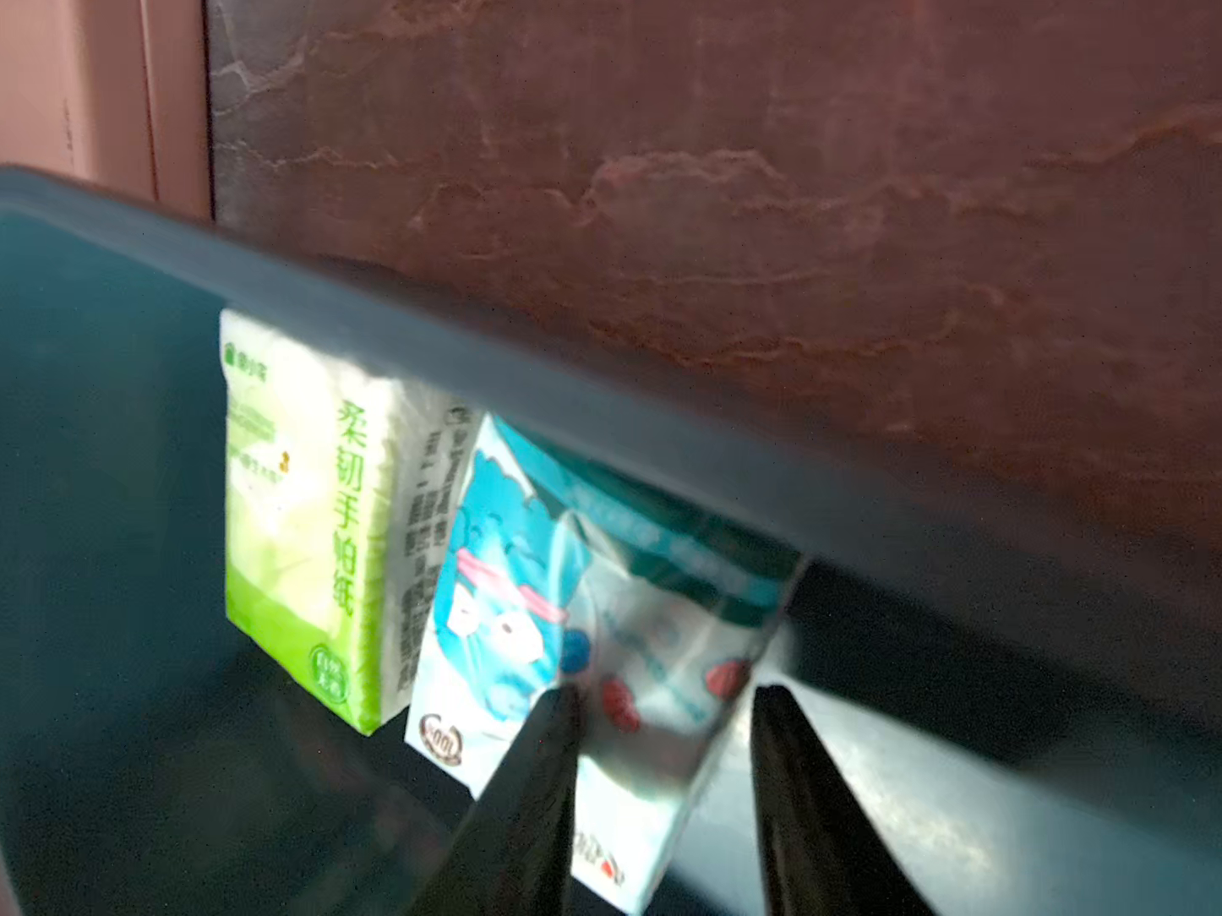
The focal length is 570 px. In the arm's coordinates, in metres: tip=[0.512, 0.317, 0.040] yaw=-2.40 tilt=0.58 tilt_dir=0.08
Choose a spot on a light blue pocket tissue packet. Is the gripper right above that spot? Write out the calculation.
Light blue pocket tissue packet: pixel (526, 605)
Going straight down, the gripper lands at: (661, 722)
Error right in the picture ≈ -0.018 m
Error up in the picture ≈ 0.020 m
Picture right, in the arm's axes = (cos(yaw), sin(yaw)) = (cos(-2.40), sin(-2.40)) = (-0.737, -0.675)
Picture up, in the arm's axes = (-sin(yaw), cos(yaw)) = (0.675, -0.737)
Move = error right × picture right + error up × picture up = -0.018 × (-0.737, -0.675) + 0.020 × (0.675, -0.737) = (0.027, -0.003) m
New position = tip + move = (0.512, 0.317) + (0.027, -0.003) = (0.539, 0.314) m
Distance to move = √(0.027² + (-0.003)²) = 0.027 m
Lined up (within 0.02 m)? 0.027 ≥ 0.02, so no
